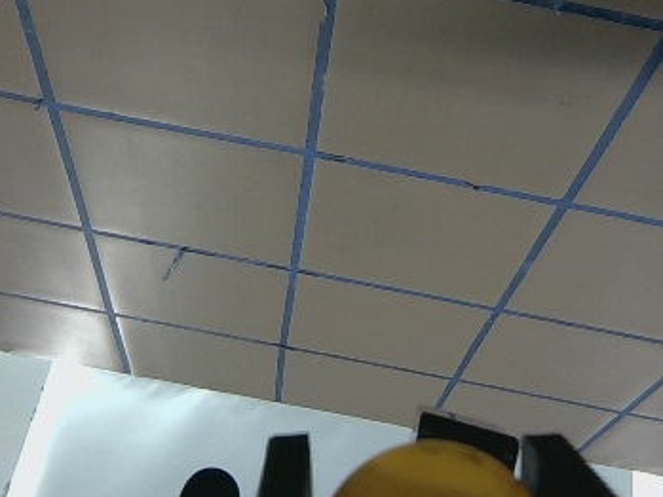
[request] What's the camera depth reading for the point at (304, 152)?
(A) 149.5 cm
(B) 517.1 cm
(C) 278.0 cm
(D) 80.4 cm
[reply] (D)
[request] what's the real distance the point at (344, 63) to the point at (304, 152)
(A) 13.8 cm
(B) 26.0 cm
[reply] (A)
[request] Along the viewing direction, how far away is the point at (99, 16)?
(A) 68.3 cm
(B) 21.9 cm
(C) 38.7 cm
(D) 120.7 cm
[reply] (A)
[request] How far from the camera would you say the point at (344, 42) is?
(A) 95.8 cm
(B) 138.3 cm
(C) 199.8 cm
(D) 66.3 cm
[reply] (D)
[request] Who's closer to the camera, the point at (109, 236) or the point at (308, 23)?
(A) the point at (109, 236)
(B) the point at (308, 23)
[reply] (B)
